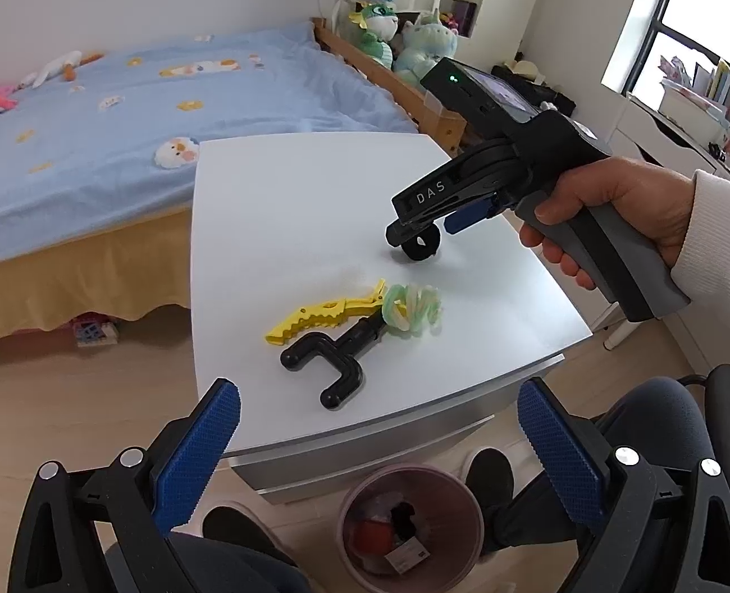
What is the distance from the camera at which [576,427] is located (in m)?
0.075

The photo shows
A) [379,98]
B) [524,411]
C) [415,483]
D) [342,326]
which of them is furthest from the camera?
[379,98]

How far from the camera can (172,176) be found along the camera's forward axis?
0.444m

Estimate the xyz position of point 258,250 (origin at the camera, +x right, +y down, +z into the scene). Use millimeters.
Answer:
(-92, -39, 285)

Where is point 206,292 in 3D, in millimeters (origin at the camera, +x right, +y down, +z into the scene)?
(-123, -3, 249)

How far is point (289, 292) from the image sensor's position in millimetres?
264

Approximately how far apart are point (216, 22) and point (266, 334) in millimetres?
1481

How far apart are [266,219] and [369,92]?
0.492 m

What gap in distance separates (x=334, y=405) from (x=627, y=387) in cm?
109.8

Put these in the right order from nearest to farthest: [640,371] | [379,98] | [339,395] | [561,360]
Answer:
[339,395] < [561,360] < [379,98] < [640,371]

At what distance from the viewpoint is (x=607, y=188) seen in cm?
14.0

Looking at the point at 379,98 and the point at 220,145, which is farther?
the point at 379,98

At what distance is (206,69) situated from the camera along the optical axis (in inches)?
32.65

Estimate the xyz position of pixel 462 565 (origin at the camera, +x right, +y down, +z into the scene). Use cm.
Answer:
(13.3, 38.4, 36.7)

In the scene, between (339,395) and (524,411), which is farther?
(339,395)

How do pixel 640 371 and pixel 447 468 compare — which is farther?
pixel 640 371

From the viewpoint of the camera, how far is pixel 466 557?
14.91 inches

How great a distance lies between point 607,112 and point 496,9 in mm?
716

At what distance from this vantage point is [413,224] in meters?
0.247

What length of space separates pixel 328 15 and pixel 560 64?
1.175m

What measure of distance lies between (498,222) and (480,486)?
514mm

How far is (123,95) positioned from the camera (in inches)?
26.33

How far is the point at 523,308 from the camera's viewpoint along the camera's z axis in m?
0.296
